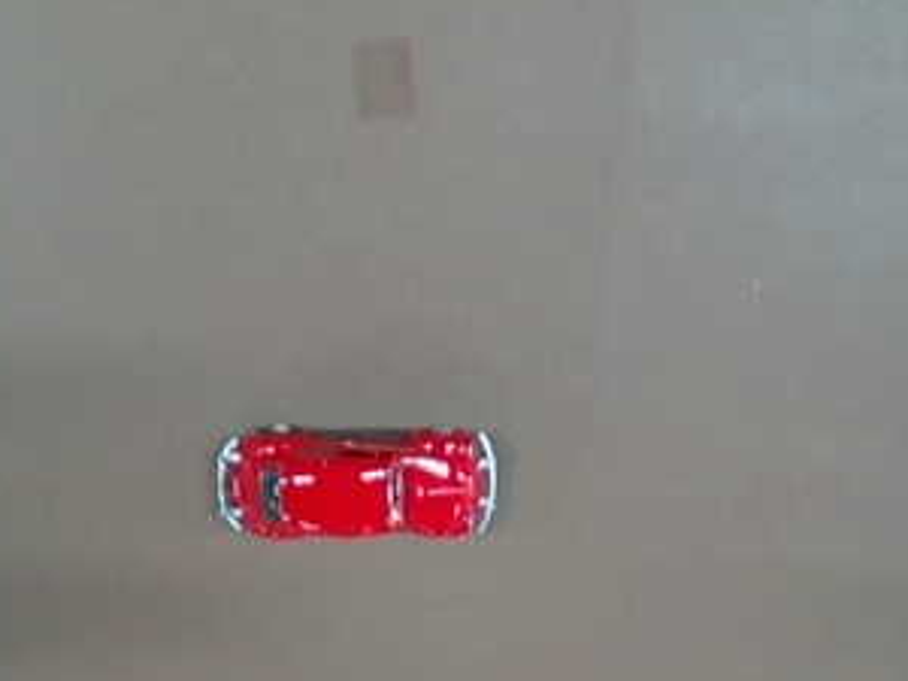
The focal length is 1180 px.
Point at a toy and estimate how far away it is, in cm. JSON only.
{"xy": [355, 485], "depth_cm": 48.5}
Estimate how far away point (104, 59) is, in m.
0.46
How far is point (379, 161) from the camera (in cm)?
47.8
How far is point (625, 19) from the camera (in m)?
0.47
